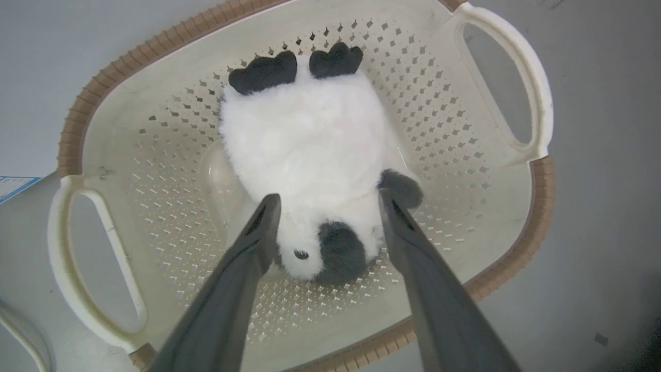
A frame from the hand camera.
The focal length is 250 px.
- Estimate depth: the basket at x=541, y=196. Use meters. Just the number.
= 0.165
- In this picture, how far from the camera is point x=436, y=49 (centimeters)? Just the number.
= 21.5
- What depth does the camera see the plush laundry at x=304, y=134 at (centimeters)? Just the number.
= 19.5
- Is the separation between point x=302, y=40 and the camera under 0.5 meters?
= yes
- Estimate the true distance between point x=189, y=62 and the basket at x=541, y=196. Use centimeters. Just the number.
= 27.0
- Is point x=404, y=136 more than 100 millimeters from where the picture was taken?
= yes
